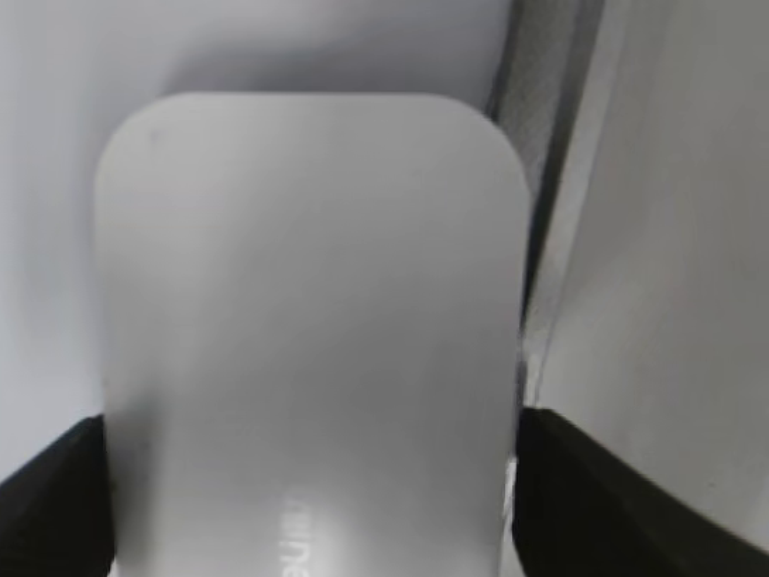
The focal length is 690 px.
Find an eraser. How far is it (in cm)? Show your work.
Pixel: (311, 367)
Opposite edges: (105, 385), (515, 385)
Span in the image = 515 − 105 = 410 px
Actual span ≈ 6.1 cm
Depth = focal length × actual span ÷ span in the image = 690 × 6.1 ÷ 410 = 10.3 cm
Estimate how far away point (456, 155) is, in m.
0.093
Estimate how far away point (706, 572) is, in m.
0.073
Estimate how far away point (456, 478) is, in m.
0.103
